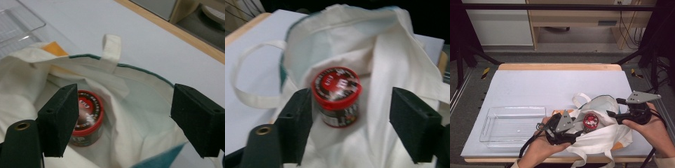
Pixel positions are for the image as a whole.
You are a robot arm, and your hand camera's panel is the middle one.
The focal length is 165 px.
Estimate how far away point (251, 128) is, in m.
0.274
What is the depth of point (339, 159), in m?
0.219
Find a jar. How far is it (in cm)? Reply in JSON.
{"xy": [337, 97], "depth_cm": 20.6}
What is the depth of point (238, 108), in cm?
30.4
